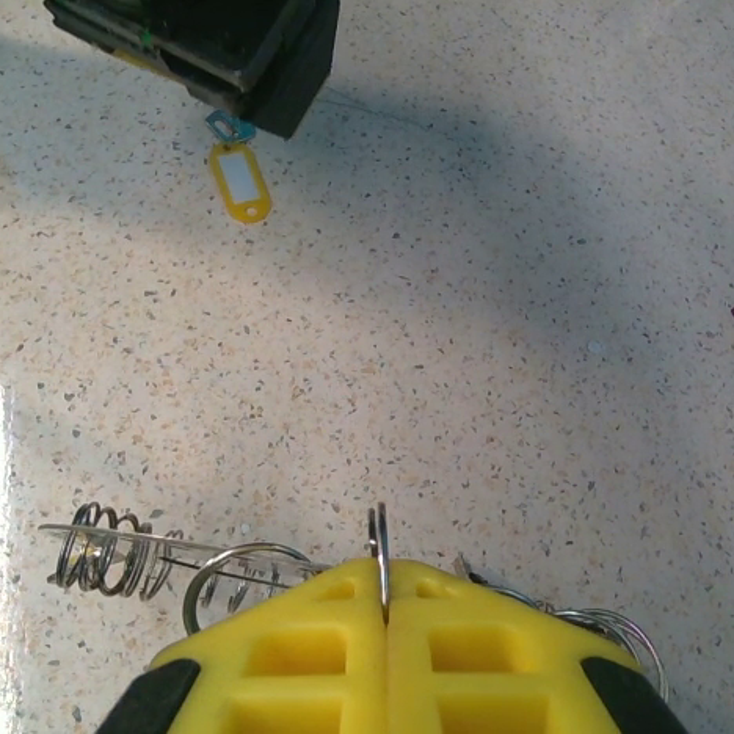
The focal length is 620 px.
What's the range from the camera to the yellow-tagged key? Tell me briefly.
Depth: 31 centimeters.

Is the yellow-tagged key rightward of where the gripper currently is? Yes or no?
no

